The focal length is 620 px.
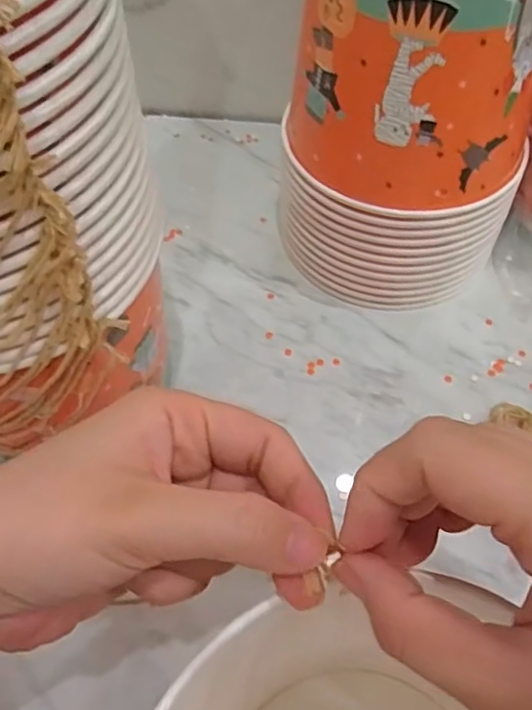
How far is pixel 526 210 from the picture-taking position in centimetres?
44.3

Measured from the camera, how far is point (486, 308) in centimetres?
44.4

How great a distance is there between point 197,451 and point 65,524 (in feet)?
0.180

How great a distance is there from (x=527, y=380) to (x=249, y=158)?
29.8 centimetres

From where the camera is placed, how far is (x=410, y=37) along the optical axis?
0.993 ft

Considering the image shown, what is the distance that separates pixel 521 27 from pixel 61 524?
0.307 metres

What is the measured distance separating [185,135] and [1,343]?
37.3 cm

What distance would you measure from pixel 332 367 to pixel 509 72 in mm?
205

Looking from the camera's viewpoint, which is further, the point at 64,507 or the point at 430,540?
the point at 430,540

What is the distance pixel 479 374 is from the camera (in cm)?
41.6

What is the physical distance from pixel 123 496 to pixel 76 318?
0.353 feet

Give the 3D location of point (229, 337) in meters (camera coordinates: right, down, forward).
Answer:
(-0.026, -0.013, 0.440)

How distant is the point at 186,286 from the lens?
465 mm

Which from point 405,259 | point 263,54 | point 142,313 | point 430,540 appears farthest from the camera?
point 263,54

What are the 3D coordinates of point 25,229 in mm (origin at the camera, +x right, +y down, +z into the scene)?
(-83, -44, 219)

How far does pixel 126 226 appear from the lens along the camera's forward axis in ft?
0.871

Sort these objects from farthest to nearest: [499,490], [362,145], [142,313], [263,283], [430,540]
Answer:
[263,283], [362,145], [142,313], [430,540], [499,490]

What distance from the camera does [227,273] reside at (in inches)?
18.62

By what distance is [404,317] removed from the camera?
442 mm

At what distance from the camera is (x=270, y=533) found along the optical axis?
0.606 feet

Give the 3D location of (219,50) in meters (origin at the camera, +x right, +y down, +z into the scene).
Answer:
(-0.039, -0.260, 0.530)
